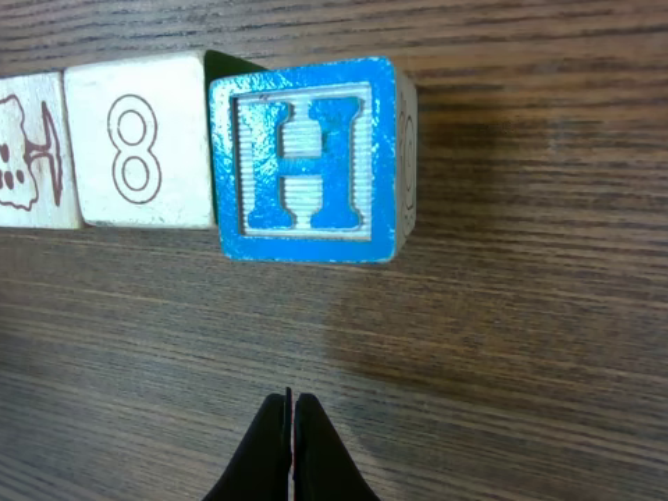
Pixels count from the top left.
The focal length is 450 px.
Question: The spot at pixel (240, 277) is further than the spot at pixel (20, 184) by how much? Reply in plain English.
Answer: The gap is 0.025 metres.

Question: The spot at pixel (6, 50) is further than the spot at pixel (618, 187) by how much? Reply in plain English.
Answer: The gap is 0.030 metres.

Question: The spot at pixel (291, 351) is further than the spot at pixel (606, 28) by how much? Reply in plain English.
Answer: The gap is 0.030 metres.

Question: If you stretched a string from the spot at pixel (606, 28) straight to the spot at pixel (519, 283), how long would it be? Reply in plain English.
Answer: They're about 0.047 metres apart.

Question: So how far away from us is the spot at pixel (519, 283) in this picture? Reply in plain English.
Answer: Somewhere near 0.092 metres.

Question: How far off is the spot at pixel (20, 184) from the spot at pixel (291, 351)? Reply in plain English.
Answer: approx 0.070 metres

